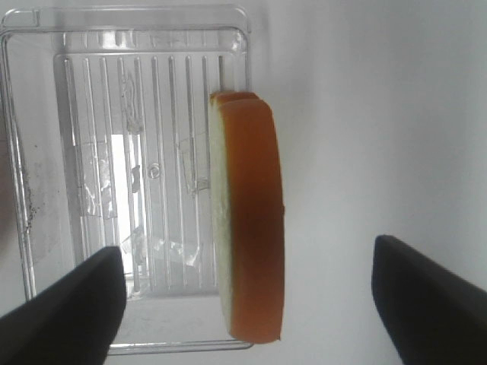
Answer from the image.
The alignment correction needed for the white bread slice at (247, 209) in the tool frame is 0.001 m right and 0.014 m up.
Along where the gripper points, the separation between its tips and the white bread slice at (247, 209) is 0.012 m.
